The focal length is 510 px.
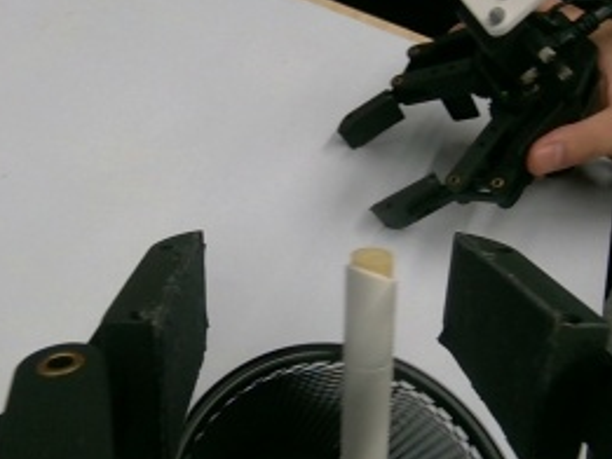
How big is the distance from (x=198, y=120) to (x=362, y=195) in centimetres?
11.8

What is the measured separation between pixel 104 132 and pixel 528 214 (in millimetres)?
271

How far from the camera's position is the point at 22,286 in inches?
9.54

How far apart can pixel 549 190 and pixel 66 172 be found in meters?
0.30

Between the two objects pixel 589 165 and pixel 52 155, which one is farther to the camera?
pixel 589 165

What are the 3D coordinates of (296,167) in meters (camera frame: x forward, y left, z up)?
(0.321, 0.006, 0.039)

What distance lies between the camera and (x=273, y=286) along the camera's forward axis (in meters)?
0.27

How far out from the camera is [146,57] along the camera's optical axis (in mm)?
365

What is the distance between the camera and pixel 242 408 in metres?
0.14

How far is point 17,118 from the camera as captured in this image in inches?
12.21

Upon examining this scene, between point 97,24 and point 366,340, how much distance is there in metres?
0.36

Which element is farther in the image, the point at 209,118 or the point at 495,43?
the point at 209,118

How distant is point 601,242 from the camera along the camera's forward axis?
32.1 cm

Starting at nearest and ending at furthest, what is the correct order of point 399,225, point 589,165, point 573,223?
point 399,225 → point 573,223 → point 589,165

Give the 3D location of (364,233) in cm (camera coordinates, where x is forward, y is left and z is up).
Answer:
(29.7, -3.4, -0.2)

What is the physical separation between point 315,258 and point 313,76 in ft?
0.54

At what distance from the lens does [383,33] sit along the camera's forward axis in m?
0.43

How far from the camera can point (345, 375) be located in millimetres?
130

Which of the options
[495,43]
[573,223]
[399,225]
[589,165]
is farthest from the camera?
[589,165]

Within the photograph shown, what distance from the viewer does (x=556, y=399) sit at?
7.3 centimetres

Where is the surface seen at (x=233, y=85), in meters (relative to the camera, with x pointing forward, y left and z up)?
(0.361, 0.052, 0.102)

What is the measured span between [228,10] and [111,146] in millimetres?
178
